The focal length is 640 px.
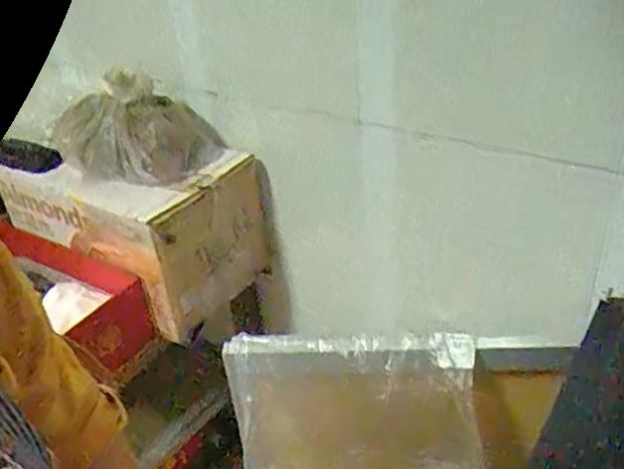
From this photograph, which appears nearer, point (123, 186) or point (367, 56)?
point (367, 56)

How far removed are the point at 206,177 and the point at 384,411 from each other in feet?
1.27

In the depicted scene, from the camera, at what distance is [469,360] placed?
0.69 meters

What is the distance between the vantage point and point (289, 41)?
0.82m

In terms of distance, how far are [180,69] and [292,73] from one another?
213 mm

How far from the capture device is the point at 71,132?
912 millimetres

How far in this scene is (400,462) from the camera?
70.8 cm

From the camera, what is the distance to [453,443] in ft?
2.24

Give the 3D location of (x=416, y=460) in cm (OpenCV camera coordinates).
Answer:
(11.6, 24.9, 70.2)

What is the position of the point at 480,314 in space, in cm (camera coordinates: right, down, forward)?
(22.4, 10.6, 84.6)

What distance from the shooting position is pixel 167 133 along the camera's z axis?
0.85 m

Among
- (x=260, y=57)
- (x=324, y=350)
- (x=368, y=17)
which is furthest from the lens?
(x=260, y=57)

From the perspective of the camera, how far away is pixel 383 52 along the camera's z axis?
2.118ft

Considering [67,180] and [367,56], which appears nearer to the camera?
[367,56]

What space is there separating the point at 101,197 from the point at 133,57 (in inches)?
7.82

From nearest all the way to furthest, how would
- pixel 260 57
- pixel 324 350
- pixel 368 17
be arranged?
pixel 368 17, pixel 324 350, pixel 260 57

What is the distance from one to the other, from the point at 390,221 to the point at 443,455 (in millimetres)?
339

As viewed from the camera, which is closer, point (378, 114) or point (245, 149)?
point (378, 114)

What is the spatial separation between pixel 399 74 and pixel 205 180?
0.33 meters

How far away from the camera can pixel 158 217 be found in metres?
0.83

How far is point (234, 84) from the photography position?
35.92 inches

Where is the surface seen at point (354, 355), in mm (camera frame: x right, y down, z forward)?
(48, 136, 720)

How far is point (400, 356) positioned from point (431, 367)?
0.04m
